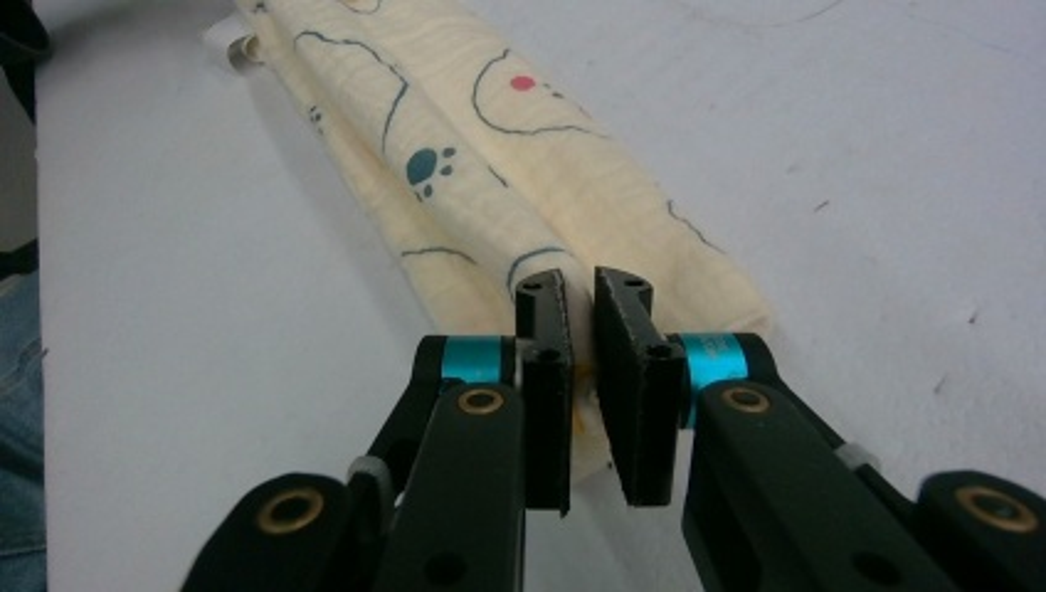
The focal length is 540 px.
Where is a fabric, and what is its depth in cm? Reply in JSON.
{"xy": [502, 191], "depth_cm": 13.9}
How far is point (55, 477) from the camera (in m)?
0.157
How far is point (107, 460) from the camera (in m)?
0.155
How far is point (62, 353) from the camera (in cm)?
18.4
